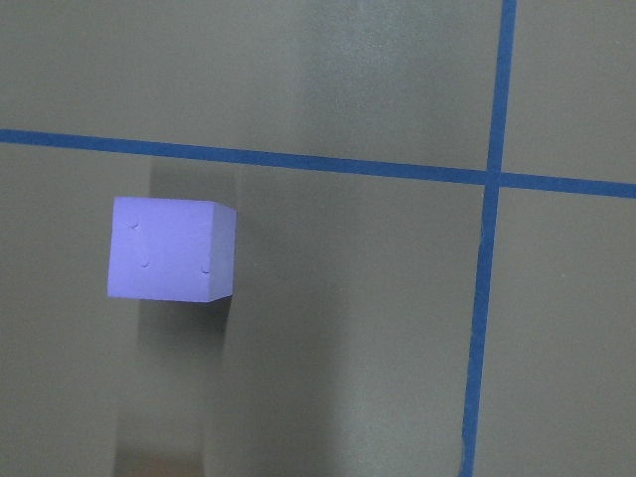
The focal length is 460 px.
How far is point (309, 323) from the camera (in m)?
0.328
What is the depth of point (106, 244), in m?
0.337
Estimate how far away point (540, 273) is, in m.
0.321
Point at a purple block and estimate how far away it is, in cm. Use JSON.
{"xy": [171, 245], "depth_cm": 27.3}
